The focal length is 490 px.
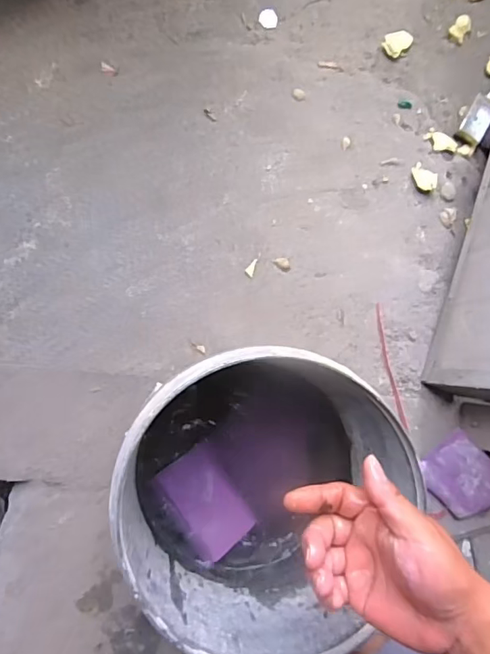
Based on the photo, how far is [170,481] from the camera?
0.62 metres

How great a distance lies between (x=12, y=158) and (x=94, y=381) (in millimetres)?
426

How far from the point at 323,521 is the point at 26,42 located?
1.02m

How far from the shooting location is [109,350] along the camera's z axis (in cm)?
80.8

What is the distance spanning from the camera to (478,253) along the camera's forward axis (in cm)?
88.2

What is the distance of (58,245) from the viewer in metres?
0.82

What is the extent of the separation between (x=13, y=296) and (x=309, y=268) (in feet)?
1.70

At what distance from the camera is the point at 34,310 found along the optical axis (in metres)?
0.79

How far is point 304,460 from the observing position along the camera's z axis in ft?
2.32

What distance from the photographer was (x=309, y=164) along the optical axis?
0.98m

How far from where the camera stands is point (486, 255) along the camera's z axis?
0.86 metres

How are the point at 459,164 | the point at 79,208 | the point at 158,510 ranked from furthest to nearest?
the point at 459,164
the point at 79,208
the point at 158,510

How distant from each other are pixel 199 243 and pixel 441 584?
2.235 ft

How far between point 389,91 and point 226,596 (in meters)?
1.04

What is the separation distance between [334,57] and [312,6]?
118 mm

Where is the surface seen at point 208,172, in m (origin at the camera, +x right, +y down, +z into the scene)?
(-0.070, -0.286, 0.921)

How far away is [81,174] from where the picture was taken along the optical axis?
0.87 m

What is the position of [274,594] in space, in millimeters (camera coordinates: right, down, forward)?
(35, 324, 582)

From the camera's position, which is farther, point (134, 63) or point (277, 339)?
point (134, 63)

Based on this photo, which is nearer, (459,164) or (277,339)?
(277,339)

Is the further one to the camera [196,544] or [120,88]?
[120,88]

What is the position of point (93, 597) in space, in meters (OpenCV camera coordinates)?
(-0.249, 0.446, 0.774)

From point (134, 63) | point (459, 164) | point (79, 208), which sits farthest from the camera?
point (459, 164)
